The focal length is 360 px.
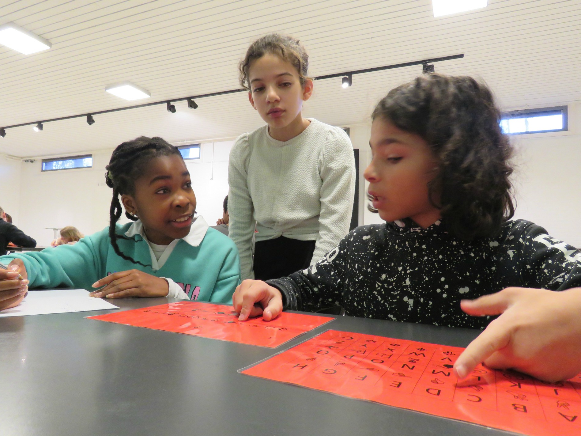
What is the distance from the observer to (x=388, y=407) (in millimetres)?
277

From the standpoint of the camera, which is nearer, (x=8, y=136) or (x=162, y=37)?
(x=162, y=37)

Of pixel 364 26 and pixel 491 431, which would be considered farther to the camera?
pixel 364 26

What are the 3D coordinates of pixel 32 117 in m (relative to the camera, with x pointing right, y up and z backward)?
(-3.91, 1.52, -5.35)

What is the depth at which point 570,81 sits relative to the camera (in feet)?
13.1

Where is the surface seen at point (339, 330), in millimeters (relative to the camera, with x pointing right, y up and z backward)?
(73, -170, -543)

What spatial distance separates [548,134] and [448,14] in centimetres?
260

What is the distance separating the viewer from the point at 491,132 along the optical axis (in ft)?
2.24

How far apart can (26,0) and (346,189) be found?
10.5ft

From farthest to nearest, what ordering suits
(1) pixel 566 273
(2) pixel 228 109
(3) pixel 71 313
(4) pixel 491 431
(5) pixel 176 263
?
(2) pixel 228 109
(5) pixel 176 263
(3) pixel 71 313
(1) pixel 566 273
(4) pixel 491 431

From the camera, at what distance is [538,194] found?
4.51 meters

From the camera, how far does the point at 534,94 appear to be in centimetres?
431

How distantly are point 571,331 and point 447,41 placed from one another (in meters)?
3.51

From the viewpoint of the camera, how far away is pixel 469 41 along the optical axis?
320 centimetres

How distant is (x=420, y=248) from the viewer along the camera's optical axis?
0.72 metres

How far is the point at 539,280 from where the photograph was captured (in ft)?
1.88

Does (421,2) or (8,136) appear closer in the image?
(421,2)

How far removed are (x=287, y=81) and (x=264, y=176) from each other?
0.32 metres

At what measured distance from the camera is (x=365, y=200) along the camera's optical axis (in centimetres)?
513

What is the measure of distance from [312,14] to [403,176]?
2694 millimetres

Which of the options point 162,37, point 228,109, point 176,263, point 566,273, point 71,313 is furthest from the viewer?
point 228,109

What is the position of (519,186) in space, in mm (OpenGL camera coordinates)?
(499, 70, -792)

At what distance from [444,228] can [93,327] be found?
621 mm
